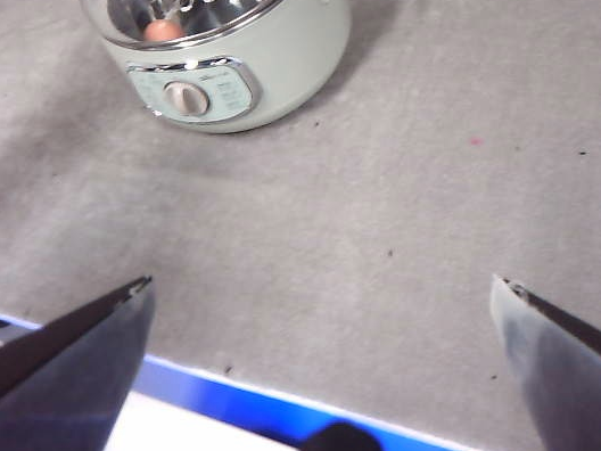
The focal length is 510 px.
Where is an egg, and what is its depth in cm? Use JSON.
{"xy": [163, 30], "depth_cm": 52.7}
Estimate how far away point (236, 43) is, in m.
0.427
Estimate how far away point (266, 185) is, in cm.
49.9
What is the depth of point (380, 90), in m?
0.526
